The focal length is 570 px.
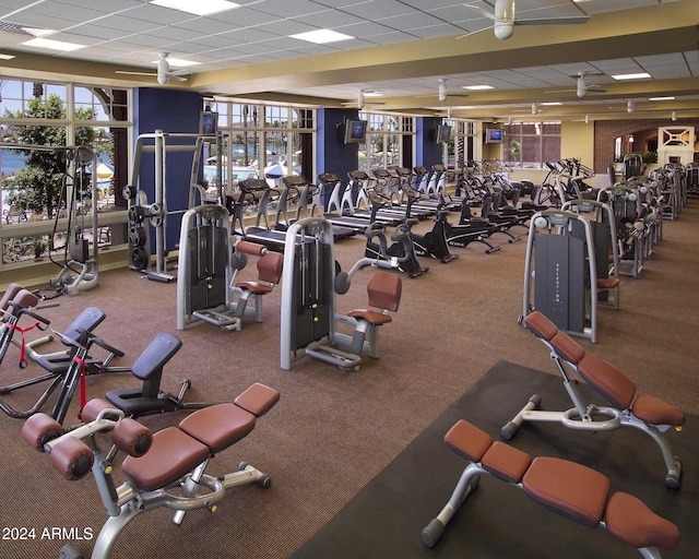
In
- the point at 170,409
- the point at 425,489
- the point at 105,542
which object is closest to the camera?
the point at 105,542

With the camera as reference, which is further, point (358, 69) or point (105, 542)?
point (358, 69)

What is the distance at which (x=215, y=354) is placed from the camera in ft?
14.5

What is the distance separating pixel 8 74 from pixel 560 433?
662cm

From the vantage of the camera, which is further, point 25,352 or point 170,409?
point 25,352

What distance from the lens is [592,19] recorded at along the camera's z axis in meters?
4.46

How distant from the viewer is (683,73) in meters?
7.70

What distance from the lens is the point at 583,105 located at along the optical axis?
526 inches

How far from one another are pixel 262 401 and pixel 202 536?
62 cm

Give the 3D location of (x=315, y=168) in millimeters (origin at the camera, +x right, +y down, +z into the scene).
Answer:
(-695, -2239, 11539)

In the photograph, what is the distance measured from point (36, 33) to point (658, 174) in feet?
34.6

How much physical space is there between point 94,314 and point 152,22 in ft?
8.29

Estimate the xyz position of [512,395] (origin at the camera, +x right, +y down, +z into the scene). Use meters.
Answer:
(1.06, 0.75, 3.70)

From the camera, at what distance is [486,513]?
8.32 feet

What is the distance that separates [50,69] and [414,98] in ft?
22.0

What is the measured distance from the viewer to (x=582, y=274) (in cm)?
469

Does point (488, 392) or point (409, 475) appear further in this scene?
point (488, 392)

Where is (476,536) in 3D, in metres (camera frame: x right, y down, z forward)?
(0.53, 1.08, 2.39)

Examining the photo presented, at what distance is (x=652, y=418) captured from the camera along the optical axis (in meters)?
2.68

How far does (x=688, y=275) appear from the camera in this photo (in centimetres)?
699

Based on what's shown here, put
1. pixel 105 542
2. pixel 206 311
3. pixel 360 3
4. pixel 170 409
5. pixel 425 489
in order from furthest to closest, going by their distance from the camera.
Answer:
pixel 206 311 > pixel 360 3 > pixel 170 409 > pixel 425 489 > pixel 105 542

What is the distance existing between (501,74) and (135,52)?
15.5ft

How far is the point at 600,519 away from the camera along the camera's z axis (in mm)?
1986
